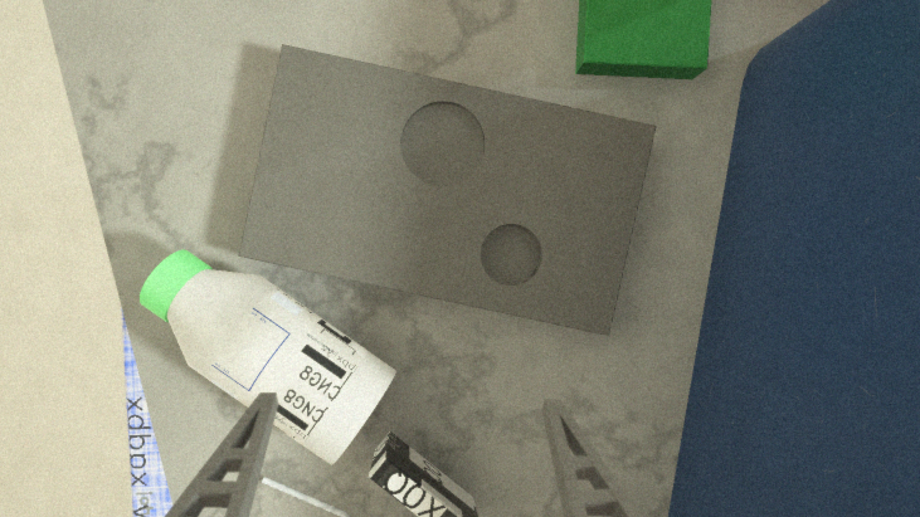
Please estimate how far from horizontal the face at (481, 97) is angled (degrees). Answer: 0 degrees.
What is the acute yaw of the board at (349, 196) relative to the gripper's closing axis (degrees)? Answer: 11 degrees.
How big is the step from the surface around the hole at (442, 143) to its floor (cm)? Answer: 0.3 centimeters.
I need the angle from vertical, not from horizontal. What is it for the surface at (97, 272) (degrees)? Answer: 90 degrees.
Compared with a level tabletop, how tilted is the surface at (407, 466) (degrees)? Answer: 89 degrees.
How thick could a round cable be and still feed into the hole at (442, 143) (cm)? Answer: 3.8 centimeters.
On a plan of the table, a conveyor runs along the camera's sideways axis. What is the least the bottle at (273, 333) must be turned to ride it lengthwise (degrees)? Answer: 35 degrees.
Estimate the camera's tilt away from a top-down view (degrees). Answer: 6 degrees.
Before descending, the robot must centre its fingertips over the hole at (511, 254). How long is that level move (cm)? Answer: 6.2 centimeters.
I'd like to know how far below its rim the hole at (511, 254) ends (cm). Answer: 0.8 centimeters.
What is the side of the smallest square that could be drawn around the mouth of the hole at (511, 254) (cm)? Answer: 2.8 centimeters.
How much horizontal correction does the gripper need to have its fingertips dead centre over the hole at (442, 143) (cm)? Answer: 9.4 centimeters.
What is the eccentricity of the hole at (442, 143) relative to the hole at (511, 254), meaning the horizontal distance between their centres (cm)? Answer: 5.8 centimeters.
